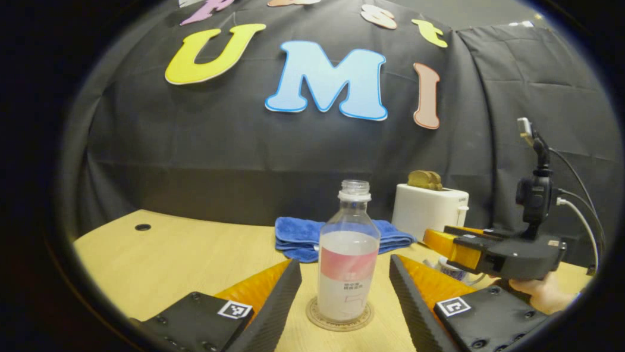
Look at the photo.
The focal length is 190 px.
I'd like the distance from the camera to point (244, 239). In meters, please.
Around 0.459 meters
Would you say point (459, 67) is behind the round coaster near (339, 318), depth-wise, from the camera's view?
Yes
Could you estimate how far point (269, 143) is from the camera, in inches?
Around 20.4 inches
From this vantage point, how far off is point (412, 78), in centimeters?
Around 56.2 centimeters
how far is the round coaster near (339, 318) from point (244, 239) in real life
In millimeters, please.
Around 355 millimeters
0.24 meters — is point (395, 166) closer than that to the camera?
No
